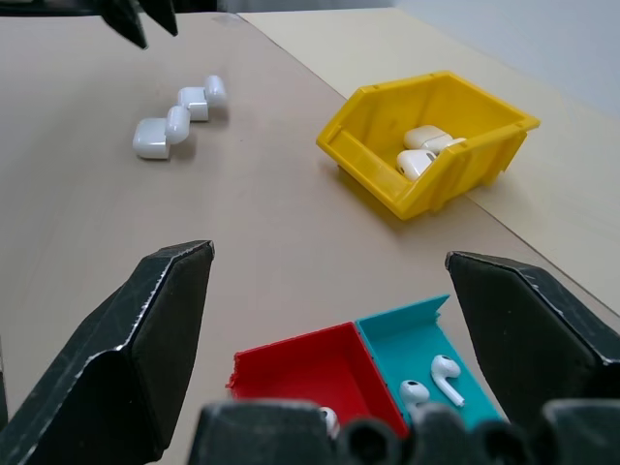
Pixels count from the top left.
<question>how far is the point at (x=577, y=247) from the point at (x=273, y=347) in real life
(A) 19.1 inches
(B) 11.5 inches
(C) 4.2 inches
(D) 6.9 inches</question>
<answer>(B) 11.5 inches</answer>
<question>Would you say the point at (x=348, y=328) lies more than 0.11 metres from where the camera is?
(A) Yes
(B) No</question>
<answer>(A) Yes</answer>
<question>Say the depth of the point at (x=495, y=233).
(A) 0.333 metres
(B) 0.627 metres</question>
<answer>(A) 0.333 metres</answer>
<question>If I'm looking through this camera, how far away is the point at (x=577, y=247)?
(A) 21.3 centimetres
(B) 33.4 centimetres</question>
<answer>(B) 33.4 centimetres</answer>
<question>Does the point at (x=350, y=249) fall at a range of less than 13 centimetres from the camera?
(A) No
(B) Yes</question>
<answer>(A) No</answer>
